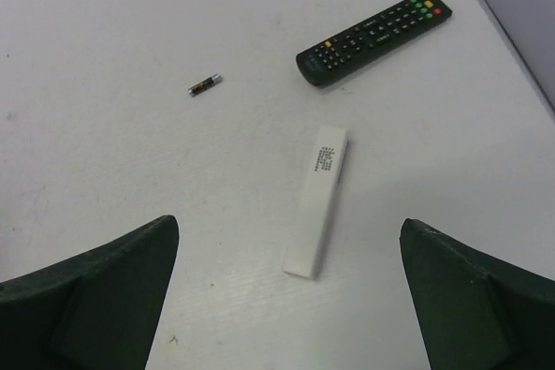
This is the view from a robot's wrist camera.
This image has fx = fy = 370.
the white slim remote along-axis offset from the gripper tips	129 millimetres.
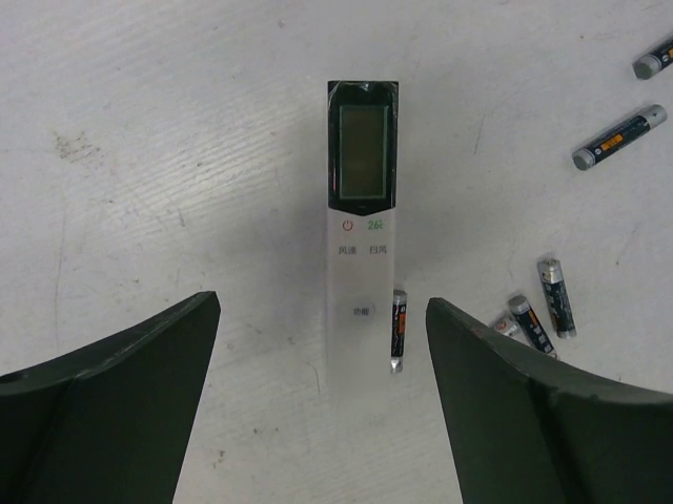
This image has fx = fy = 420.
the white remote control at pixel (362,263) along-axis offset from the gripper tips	31 millimetres.
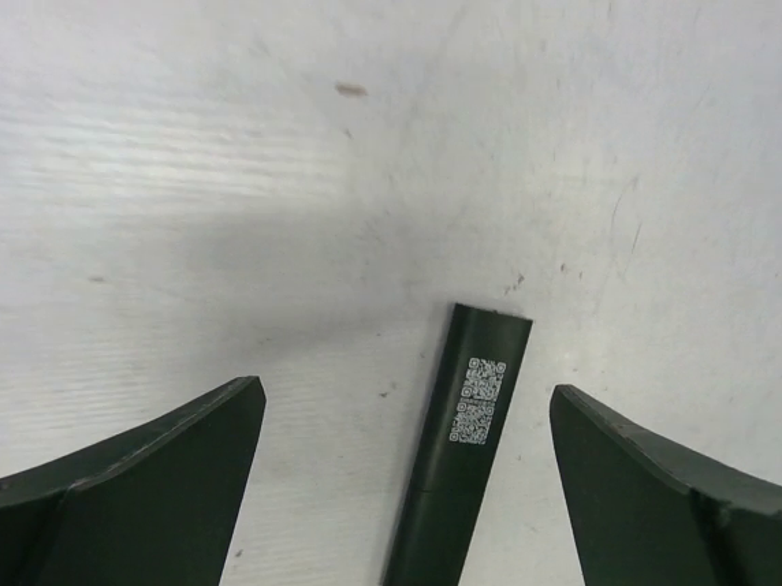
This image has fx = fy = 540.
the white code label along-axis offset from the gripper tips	54 millimetres.
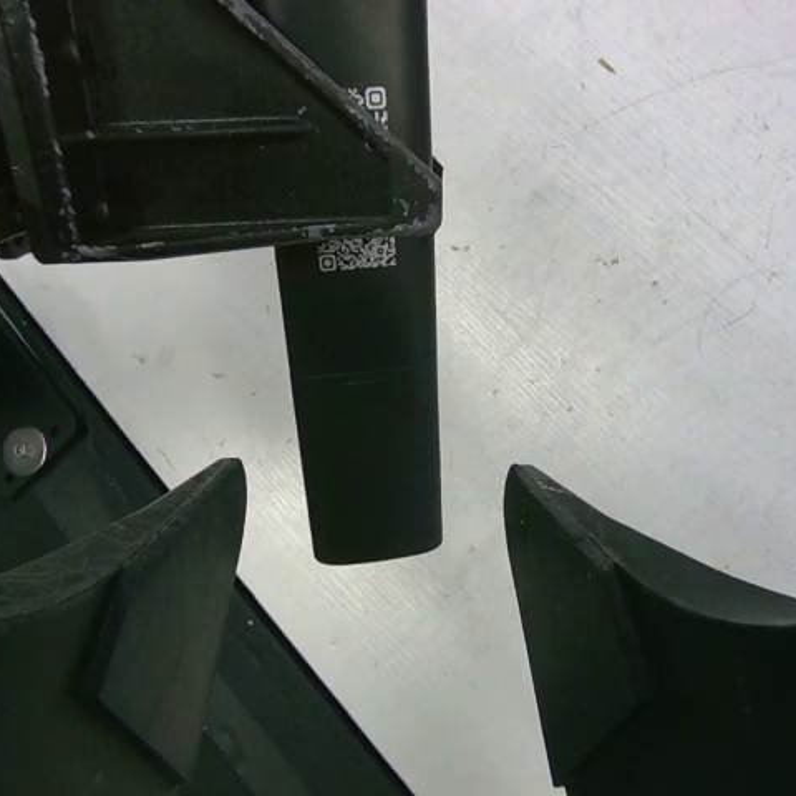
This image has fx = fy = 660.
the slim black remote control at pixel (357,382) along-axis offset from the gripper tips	28 millimetres.
